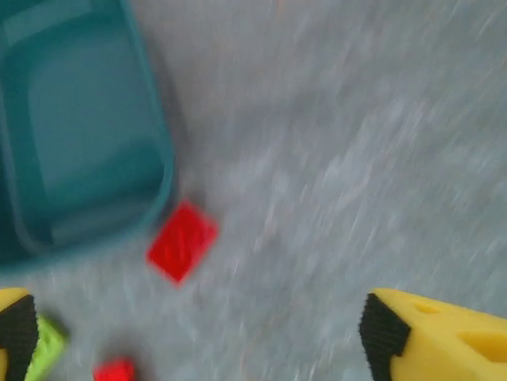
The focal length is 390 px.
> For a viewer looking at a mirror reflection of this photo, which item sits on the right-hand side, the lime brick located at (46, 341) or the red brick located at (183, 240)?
The lime brick.
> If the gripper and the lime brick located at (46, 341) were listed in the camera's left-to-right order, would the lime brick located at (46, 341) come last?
No.
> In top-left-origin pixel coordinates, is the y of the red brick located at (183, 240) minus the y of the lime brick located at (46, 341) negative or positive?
Negative.
